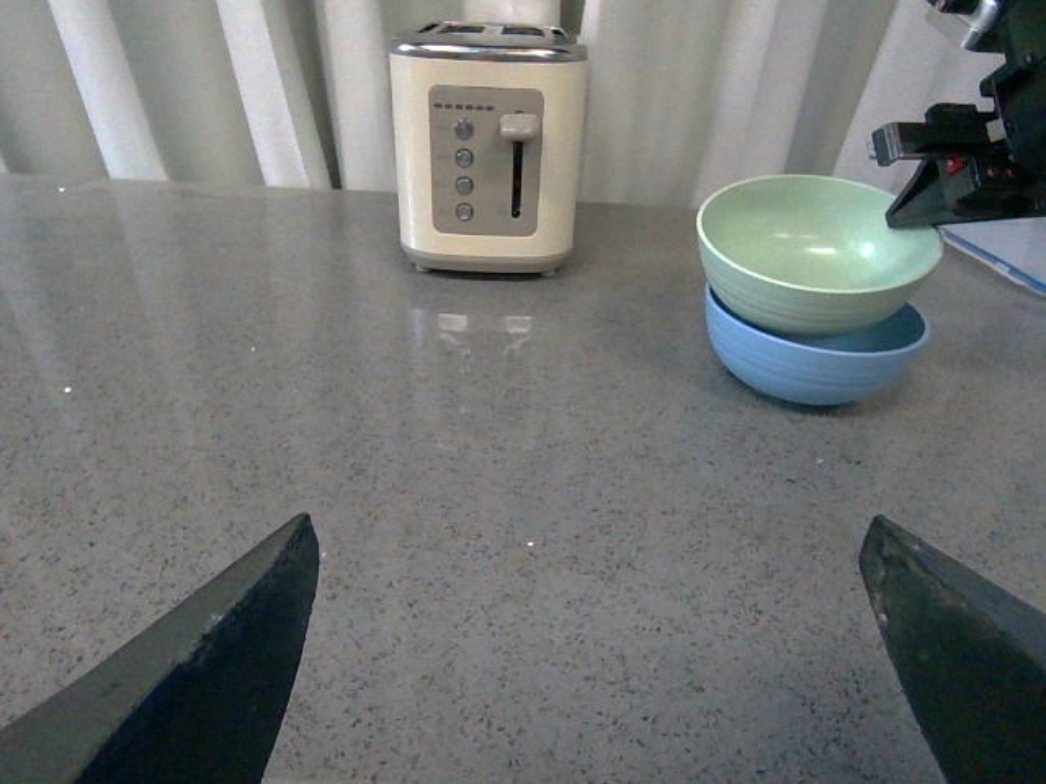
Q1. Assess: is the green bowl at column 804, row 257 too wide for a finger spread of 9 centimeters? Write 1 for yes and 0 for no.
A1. 1

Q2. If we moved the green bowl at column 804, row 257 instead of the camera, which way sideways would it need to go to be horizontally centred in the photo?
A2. left

